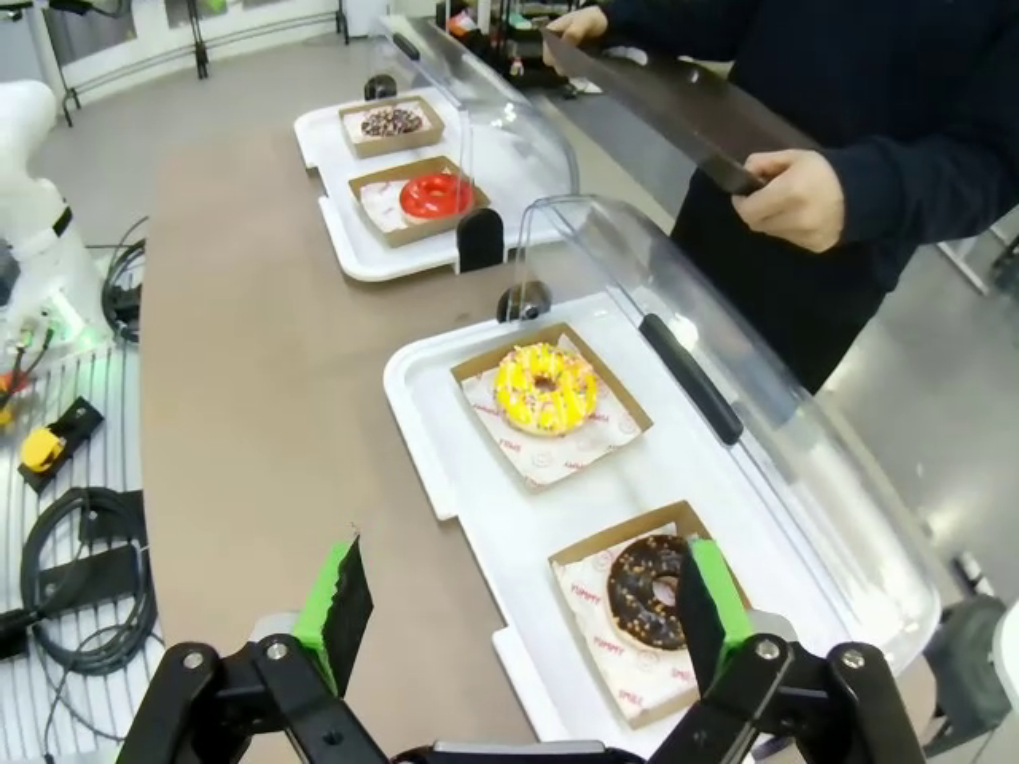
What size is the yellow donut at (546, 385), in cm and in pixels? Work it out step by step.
Physical size ≈ 9.0 cm
Opposite edges: (495, 389), (596, 389)
Size in the image = 596 - 495 = 101 px
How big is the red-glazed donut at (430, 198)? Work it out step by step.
Physical size ≈ 8.9 cm
Opposite edges: (400, 203), (472, 188)
Size in the image = √((472 - 400)² + (203 - 188)²) = 74 px
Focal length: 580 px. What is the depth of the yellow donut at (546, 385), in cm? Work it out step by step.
Depth = focal length · physical size / size in the image = 580 · 9.0 / 101 = 51.7 cm
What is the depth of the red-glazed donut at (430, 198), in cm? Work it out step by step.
Depth = focal length · physical size / size in the image = 580 · 8.9 / 74 = 69.8 cm
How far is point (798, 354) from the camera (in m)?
0.675
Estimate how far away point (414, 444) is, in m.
0.477
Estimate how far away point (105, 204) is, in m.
2.140
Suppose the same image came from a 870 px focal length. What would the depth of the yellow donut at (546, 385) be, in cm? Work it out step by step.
Depth = focal length · physical size / size in the image = 870 · 9.0 / 101 = 77.5 cm
